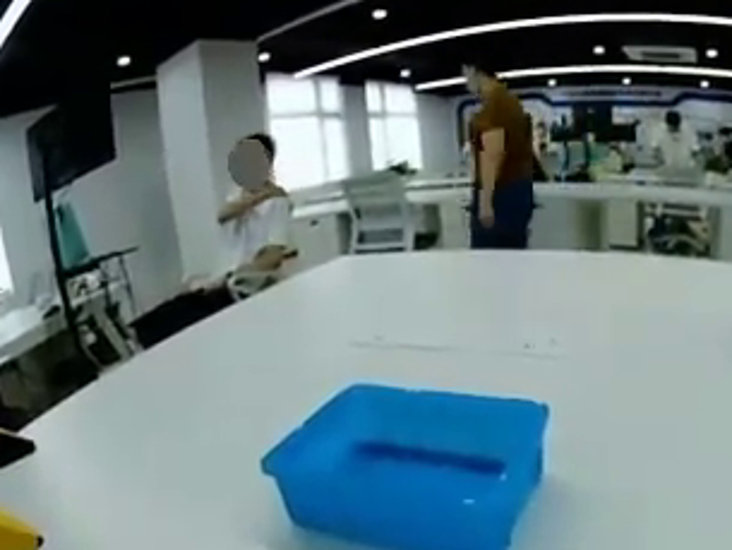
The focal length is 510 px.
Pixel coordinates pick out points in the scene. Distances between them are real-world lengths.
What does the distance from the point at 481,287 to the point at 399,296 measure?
140 mm

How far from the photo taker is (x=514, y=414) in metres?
0.335

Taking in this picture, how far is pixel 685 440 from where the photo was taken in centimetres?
32.4

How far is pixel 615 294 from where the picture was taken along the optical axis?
0.716 metres

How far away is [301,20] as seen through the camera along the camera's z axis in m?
4.067

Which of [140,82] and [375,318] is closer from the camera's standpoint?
[375,318]

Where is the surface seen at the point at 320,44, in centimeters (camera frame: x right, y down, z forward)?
(-59.2, -237.9, 484.6)

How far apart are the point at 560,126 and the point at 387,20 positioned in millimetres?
2149

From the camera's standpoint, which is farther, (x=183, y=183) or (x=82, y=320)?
(x=183, y=183)

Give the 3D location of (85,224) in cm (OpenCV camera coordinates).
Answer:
(-237.9, -57.8, 381.8)

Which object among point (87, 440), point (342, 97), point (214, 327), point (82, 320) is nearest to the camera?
point (87, 440)

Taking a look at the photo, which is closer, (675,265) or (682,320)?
(682,320)

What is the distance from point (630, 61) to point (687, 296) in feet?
17.115

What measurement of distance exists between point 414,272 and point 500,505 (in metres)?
0.801

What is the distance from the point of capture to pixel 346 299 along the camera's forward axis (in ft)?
2.997

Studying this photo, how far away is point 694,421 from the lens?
1.141 feet

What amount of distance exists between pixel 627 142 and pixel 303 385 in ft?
16.772

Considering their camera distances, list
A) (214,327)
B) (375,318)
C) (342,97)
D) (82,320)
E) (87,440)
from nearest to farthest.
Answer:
(87,440) → (375,318) → (214,327) → (82,320) → (342,97)

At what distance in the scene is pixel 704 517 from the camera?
240 millimetres

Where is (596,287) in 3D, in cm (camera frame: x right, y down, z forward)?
(36.7, 0.9, 76.1)

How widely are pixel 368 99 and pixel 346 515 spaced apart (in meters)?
6.230

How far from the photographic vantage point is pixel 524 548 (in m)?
0.260

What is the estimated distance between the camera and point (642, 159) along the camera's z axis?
4.573m
